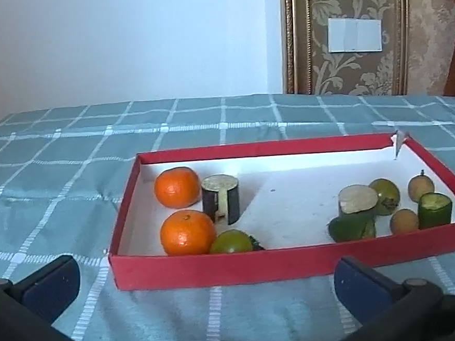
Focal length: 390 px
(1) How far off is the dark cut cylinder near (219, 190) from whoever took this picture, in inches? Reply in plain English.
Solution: The dark cut cylinder near (219, 190) is at a depth of 12.9 inches.
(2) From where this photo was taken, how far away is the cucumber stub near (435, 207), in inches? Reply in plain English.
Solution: In camera coordinates, the cucumber stub near (435, 207) has a depth of 11.3 inches.
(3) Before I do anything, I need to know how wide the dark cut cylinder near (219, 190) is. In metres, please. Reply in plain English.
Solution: In reality, the dark cut cylinder near (219, 190) is 0.032 metres wide.
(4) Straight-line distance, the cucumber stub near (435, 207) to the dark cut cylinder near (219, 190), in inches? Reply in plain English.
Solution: The distance of the cucumber stub near (435, 207) from the dark cut cylinder near (219, 190) is about 7.4 inches.
